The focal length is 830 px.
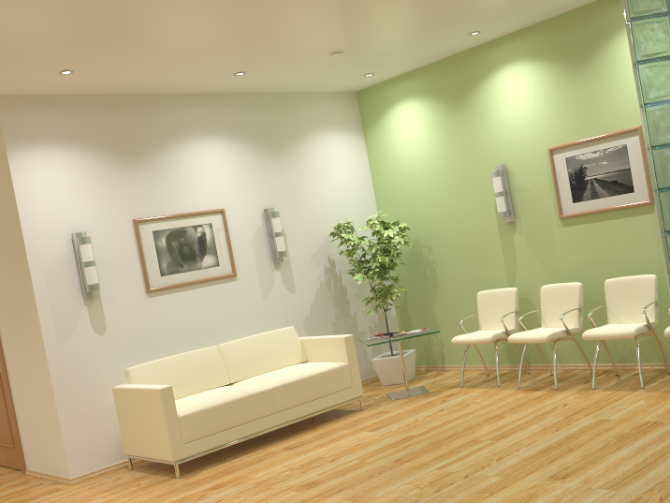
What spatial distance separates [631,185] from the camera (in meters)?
7.28

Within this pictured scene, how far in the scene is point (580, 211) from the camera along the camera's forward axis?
772 cm

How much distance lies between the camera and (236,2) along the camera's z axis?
572cm

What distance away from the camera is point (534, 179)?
8070 millimetres

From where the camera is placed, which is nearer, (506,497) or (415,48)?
(506,497)

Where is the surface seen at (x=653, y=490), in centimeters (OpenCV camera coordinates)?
(173, 130, 439)

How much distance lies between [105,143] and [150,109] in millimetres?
603

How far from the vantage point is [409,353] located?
29.6 ft

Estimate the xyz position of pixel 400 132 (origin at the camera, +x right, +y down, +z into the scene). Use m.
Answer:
(0.74, -1.34, 9.38)

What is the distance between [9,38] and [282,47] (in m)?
2.25

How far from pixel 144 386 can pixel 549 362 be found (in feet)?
12.9

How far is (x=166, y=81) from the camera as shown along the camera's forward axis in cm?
773

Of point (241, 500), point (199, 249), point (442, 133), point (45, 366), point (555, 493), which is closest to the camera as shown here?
point (555, 493)

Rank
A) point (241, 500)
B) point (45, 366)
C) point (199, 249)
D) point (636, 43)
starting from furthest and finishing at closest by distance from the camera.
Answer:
point (199, 249) > point (45, 366) > point (241, 500) > point (636, 43)

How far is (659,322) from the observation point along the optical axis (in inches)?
286

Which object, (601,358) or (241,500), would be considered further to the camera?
(601,358)

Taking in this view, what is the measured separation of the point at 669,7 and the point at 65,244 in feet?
17.9

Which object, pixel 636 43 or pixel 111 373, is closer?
pixel 636 43

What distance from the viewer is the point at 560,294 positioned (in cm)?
775

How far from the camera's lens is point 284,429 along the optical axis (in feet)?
25.6

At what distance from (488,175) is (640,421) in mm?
3427

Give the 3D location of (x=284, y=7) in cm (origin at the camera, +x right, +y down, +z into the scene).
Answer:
(-35, -174, 600)

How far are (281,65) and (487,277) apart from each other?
3.04 metres
